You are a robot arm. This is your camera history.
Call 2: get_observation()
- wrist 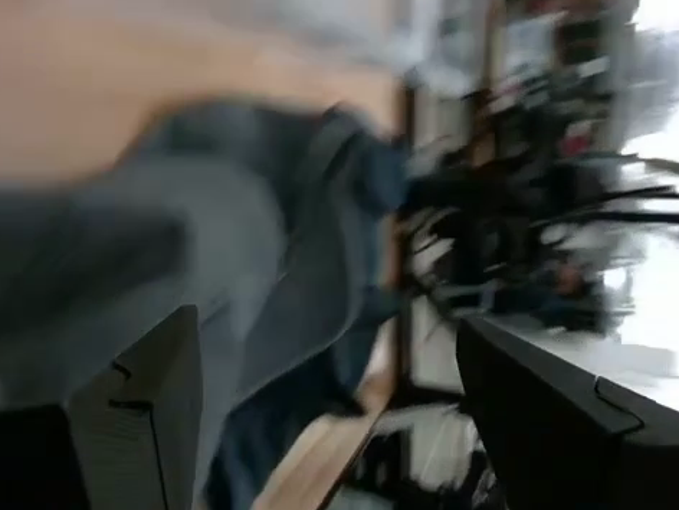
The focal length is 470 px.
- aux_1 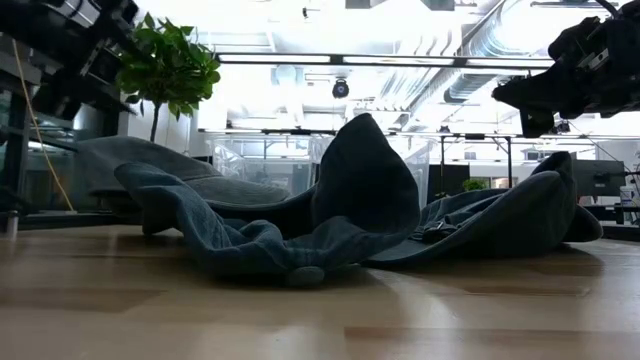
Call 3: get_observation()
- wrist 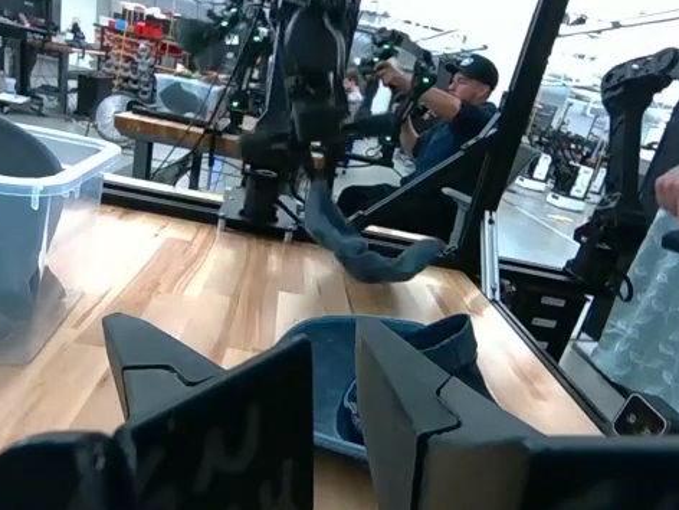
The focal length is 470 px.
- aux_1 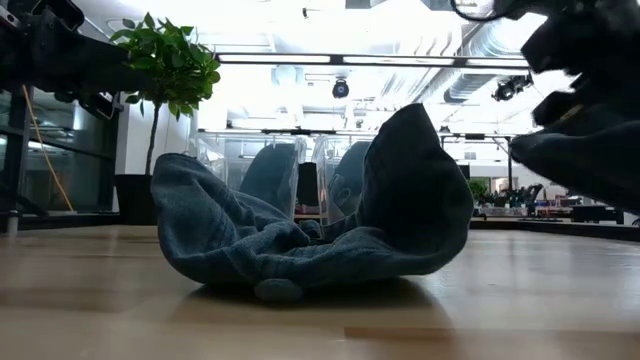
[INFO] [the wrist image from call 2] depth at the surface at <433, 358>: 0.89 m
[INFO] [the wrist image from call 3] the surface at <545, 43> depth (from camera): 0.71 m
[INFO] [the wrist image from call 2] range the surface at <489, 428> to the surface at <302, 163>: 0.34 m
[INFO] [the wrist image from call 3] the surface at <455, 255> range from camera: 0.83 m
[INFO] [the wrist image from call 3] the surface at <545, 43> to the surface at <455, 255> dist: 0.36 m
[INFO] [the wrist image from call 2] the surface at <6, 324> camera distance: 0.22 m
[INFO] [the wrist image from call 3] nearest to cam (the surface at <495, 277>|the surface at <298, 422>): the surface at <298, 422>
